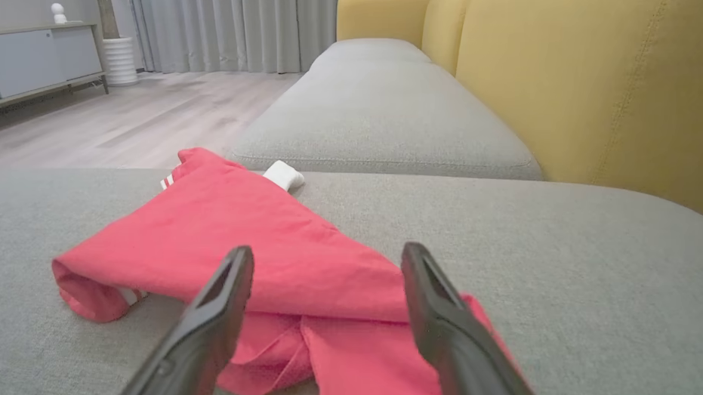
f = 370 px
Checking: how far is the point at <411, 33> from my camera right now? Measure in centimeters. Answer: Its depth is about 263.0 centimeters.
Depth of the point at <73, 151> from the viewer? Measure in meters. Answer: 1.617 meters.
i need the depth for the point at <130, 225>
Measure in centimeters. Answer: I'd say 23.5 centimeters.
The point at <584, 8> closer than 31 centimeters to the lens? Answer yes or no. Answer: No.
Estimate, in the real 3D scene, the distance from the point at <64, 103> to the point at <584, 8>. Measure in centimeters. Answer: My estimate is 304.9 centimeters.
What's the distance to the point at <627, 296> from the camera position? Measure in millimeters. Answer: Roughly 262 millimeters from the viewpoint.
